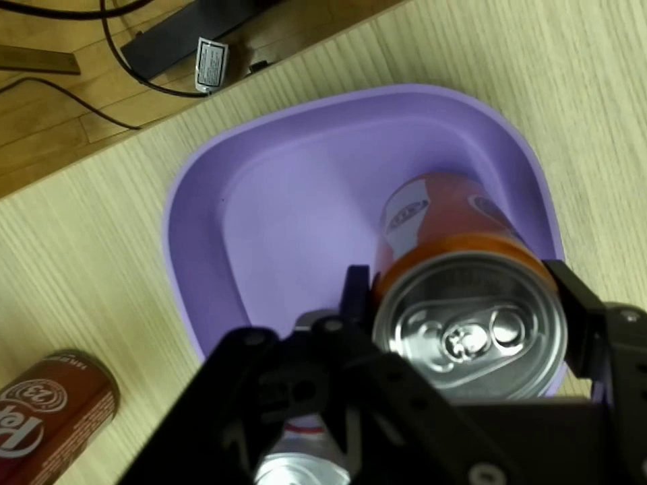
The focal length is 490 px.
**Question:** hey which is further back, the point at (x=554, y=247) or the point at (x=235, y=314)
Reply in plain English.
**Answer:** Of the point at (x=554, y=247) and the point at (x=235, y=314), the camera is farther from the point at (x=235, y=314).

**Question:** hey which is further back, the point at (x=563, y=419) or the point at (x=516, y=74)
Reply in plain English.
**Answer:** Of the point at (x=563, y=419) and the point at (x=516, y=74), the camera is farther from the point at (x=516, y=74).

**Question:** hey which is further back, the point at (x=646, y=373) or the point at (x=361, y=334)
Reply in plain English.
**Answer:** Of the point at (x=646, y=373) and the point at (x=361, y=334), the camera is farther from the point at (x=361, y=334).

**Question:** Tell me the distance from the camera to the point at (x=633, y=171). Reply in plain English.
**Answer:** From the viewpoint of this photo, the point at (x=633, y=171) is 0.218 m away.

**Question:** Could you work out the distance between the point at (x=361, y=334) and the point at (x=633, y=171)? Reply in plain English.
**Answer:** Going straight from the point at (x=361, y=334) to the point at (x=633, y=171) covers 0.178 m.

**Question:** What is the Euclidean distance between the point at (x=554, y=247) and the point at (x=235, y=314)? Reply in plain English.
**Answer:** Going straight from the point at (x=554, y=247) to the point at (x=235, y=314) covers 0.169 m.

